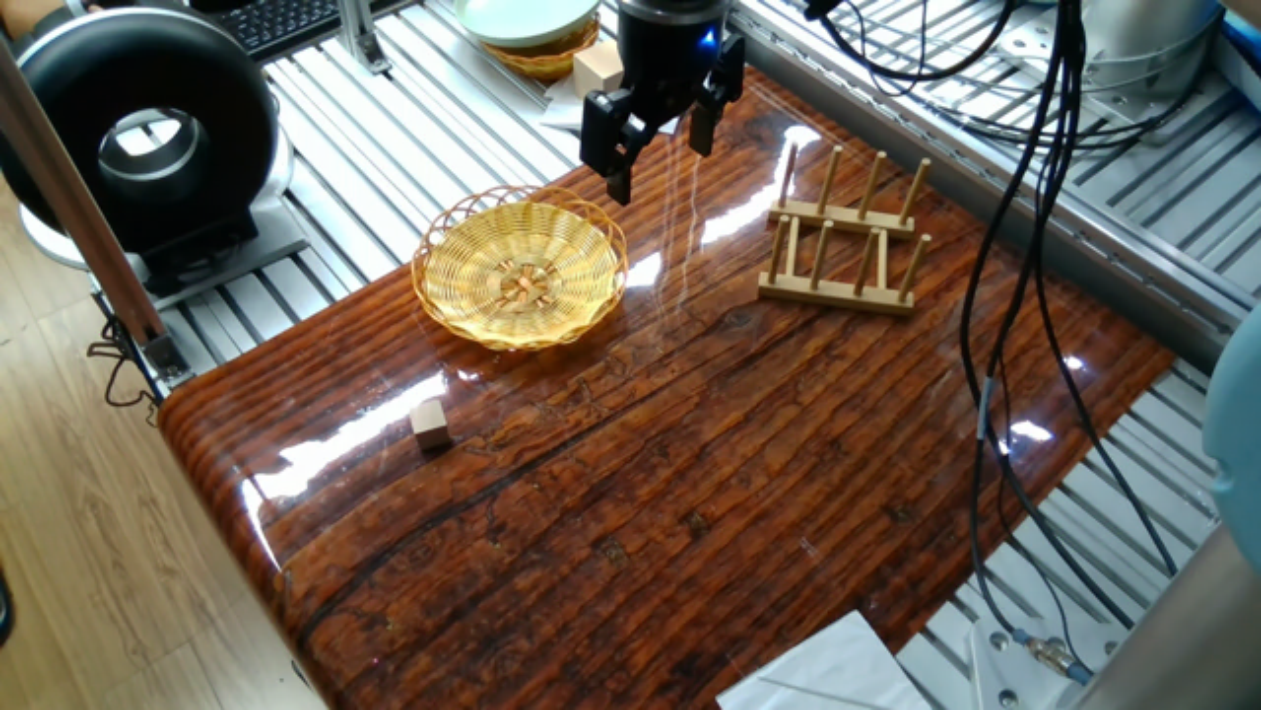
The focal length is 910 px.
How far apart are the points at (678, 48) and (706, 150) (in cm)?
15.1
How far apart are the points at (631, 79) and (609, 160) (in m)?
0.059
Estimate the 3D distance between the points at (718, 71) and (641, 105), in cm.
10.4
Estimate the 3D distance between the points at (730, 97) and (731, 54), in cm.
4.2
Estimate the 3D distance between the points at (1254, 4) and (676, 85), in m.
0.382
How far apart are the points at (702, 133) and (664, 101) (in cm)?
9.6
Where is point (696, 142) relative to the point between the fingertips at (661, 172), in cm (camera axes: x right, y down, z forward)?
3.0, -2.8, 1.5
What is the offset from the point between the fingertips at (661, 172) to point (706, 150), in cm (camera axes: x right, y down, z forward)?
3.8, -2.0, 1.1
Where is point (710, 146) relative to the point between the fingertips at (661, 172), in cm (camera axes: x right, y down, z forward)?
4.1, -2.2, 0.6
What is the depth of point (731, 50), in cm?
68.8
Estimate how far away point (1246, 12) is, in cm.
36.1
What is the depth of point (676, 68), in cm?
62.3
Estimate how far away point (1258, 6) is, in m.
0.350
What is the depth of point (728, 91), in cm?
72.3
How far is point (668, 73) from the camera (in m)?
0.627
